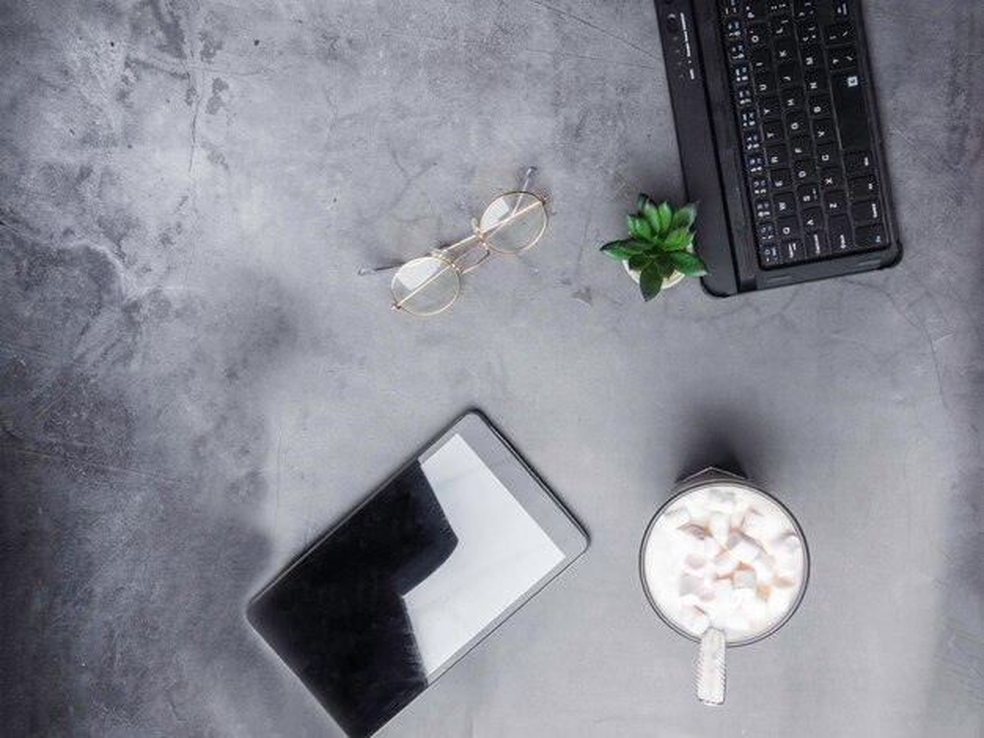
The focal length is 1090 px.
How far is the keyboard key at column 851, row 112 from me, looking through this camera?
72.4 cm
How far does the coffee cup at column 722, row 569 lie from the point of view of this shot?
70.0 cm
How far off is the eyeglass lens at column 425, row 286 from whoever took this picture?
77.5 cm
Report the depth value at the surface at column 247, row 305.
79.1 cm
